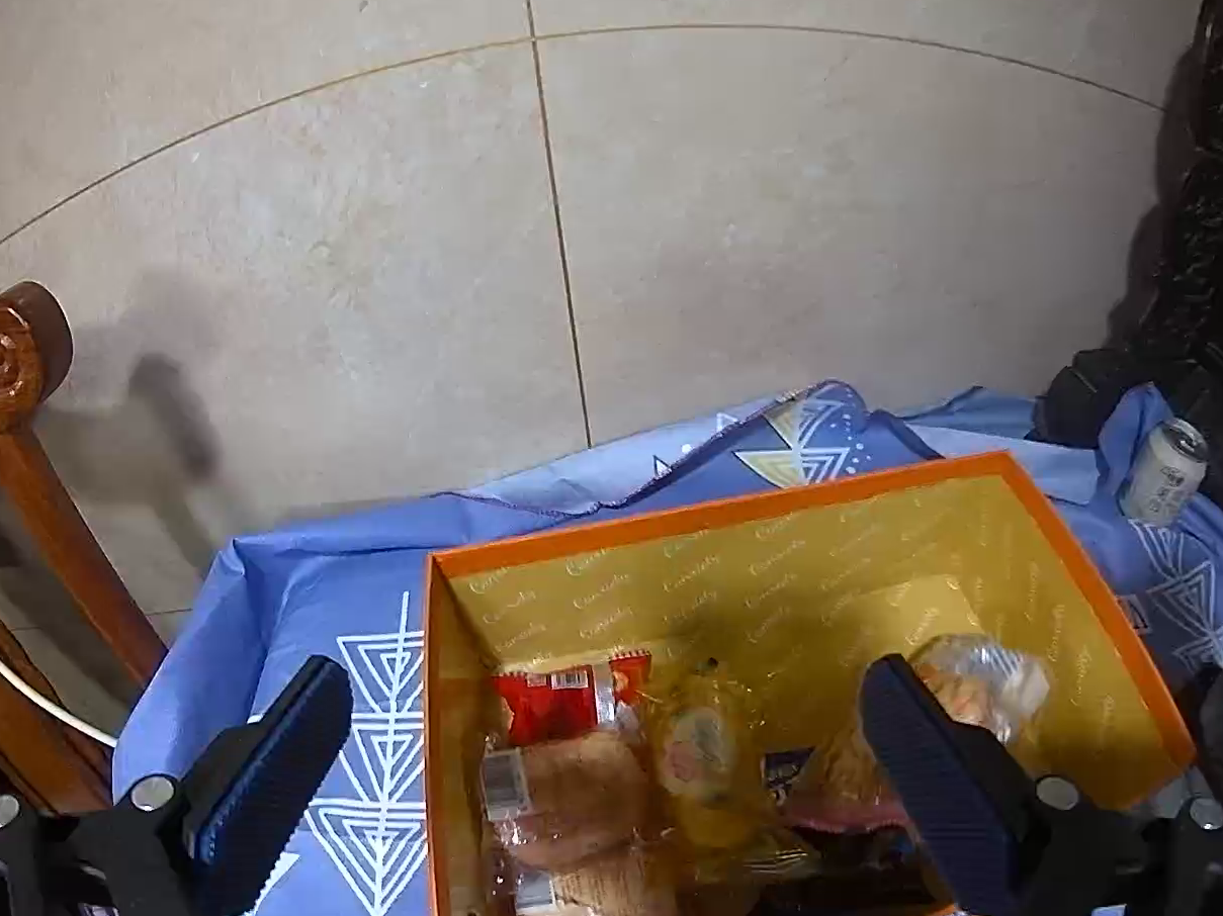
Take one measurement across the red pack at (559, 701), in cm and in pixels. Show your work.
Physical span ≈ 7.3 cm
Edges: (510, 710), (639, 689)
Apparent span = √((639 − 510)² + (710 − 689)²) = 131 px
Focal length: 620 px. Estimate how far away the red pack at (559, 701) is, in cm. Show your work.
Distance = focal length × physical span ÷ apparent span = 620 × 7.3 ÷ 131 = 34.5 cm
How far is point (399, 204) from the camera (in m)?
0.311
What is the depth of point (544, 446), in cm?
44.9
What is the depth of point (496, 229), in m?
0.333
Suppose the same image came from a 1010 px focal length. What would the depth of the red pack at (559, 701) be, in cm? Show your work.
Distance = focal length × physical span ÷ apparent span = 1010 × 7.3 ÷ 131 = 56.3 cm
